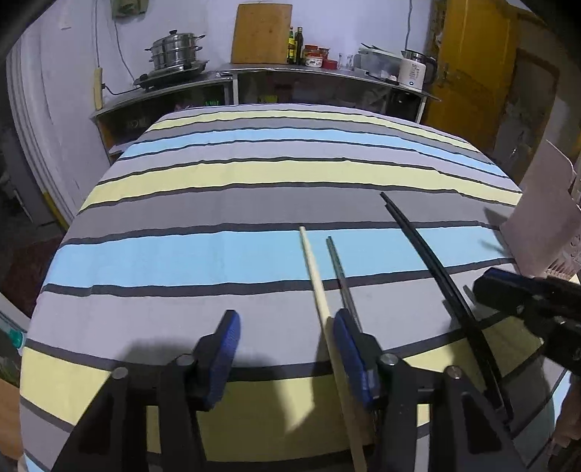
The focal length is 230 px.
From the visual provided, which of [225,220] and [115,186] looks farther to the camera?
[115,186]

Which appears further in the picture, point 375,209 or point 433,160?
point 433,160

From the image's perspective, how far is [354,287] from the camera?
0.141m

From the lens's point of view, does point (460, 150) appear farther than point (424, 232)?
Yes

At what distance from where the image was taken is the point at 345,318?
0.102m

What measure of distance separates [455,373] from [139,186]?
0.284 m

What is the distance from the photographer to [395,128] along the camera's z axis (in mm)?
381

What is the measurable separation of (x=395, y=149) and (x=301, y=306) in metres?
0.279

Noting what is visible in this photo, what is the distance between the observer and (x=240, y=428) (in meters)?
0.081

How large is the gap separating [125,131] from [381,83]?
1357 mm

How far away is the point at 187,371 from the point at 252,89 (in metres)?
1.415

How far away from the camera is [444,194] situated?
0.752 ft

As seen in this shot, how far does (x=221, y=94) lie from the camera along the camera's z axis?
90.9cm

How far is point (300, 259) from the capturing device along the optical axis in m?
0.154

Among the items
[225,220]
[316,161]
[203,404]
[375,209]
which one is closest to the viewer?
[203,404]

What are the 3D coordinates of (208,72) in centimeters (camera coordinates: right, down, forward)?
(-40.9, -84.2, 90.4)

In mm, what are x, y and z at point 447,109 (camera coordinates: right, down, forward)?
(1025, -859, 1087)

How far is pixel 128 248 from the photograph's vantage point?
0.149 metres

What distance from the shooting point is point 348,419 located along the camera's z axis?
0.280 ft

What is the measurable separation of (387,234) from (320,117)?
0.282m

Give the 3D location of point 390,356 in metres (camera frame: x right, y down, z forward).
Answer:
(0.038, 0.044, 0.073)

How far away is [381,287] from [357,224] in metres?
0.058

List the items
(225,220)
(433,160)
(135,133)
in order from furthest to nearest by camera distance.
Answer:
(135,133)
(433,160)
(225,220)
